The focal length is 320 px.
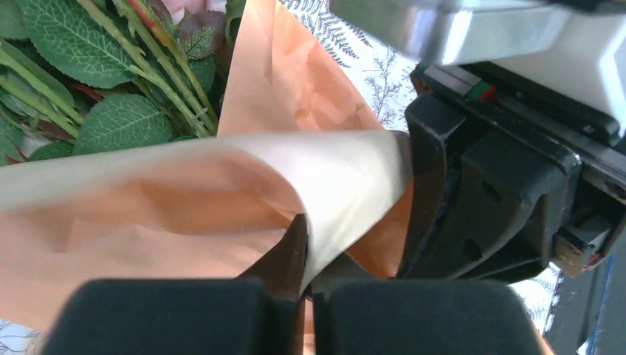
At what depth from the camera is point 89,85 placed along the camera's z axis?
0.138m

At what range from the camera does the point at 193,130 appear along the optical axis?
15.7 cm

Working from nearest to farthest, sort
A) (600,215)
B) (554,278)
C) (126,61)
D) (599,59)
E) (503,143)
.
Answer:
(599,59) → (503,143) → (600,215) → (126,61) → (554,278)

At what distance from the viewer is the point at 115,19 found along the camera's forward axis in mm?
141

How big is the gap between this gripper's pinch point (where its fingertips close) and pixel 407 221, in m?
0.047

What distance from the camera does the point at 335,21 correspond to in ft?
0.829

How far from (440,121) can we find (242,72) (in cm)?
9.4

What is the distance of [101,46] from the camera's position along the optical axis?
0.143 m

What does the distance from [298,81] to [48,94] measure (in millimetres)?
131

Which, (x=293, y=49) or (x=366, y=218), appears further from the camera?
(x=293, y=49)

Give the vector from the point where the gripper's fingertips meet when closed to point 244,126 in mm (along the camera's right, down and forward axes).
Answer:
(-31, -44, 2)

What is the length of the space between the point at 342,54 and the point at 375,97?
4.3 cm

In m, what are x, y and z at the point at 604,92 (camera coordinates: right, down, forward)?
(0.066, -0.020, 0.072)

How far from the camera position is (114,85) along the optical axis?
0.468 ft

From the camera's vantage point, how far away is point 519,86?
8.8 cm

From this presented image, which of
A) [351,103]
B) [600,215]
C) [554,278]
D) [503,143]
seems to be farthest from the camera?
[554,278]

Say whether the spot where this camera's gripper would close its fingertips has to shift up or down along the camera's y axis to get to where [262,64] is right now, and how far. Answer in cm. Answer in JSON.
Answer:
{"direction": "up", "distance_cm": 7.4}

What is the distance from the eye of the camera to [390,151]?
0.126m

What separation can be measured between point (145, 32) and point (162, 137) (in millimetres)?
47

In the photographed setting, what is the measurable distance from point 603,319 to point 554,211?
340 mm

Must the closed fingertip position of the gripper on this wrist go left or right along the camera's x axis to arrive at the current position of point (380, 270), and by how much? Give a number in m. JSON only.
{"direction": "right", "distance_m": 0.037}

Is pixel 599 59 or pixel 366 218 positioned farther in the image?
pixel 366 218

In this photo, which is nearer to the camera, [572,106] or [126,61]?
[572,106]

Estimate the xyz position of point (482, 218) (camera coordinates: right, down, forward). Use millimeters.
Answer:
(55, 12, 103)

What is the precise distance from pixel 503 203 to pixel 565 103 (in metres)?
0.030

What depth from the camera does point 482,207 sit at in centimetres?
10.0

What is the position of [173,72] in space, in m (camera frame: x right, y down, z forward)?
(-0.067, -0.051, 0.148)
